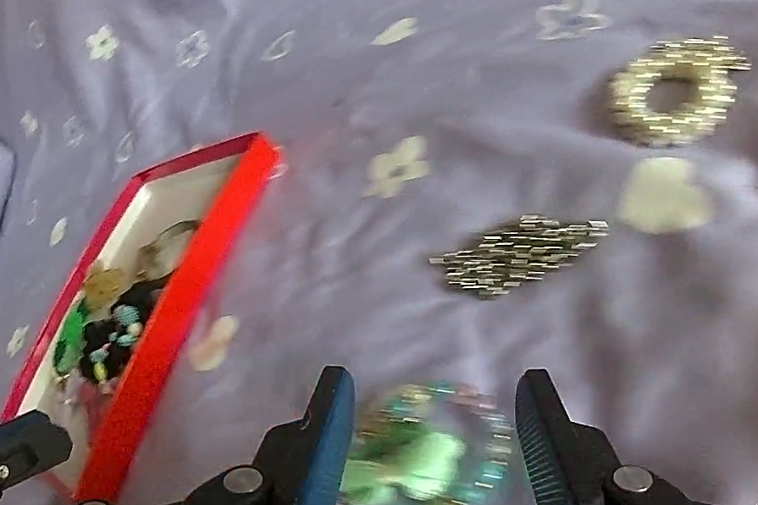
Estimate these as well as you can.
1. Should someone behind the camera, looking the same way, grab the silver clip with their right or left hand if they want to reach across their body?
left
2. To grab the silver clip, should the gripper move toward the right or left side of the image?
right
